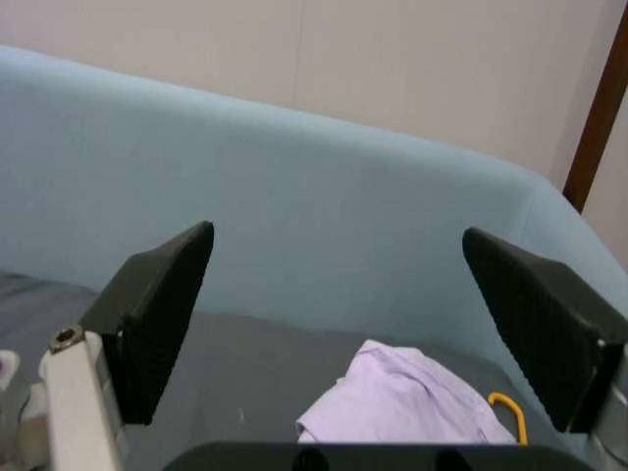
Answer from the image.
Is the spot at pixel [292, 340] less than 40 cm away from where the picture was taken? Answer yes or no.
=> no
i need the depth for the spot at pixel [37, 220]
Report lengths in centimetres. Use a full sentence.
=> The spot at pixel [37, 220] is at a depth of 70.9 cm.
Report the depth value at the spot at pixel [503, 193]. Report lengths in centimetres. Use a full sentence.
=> The range from the camera to the spot at pixel [503, 193] is 75.6 cm.
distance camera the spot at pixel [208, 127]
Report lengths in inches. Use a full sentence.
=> From the viewpoint of this photo, the spot at pixel [208, 127] is 27.4 in away.
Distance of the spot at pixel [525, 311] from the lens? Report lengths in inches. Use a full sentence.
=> Relative to the camera, the spot at pixel [525, 311] sits at a depth of 3.8 in.
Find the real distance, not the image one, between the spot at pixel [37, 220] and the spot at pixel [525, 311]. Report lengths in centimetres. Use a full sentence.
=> The estimated distance from the spot at pixel [525, 311] to the spot at pixel [37, 220] is 91.6 cm.
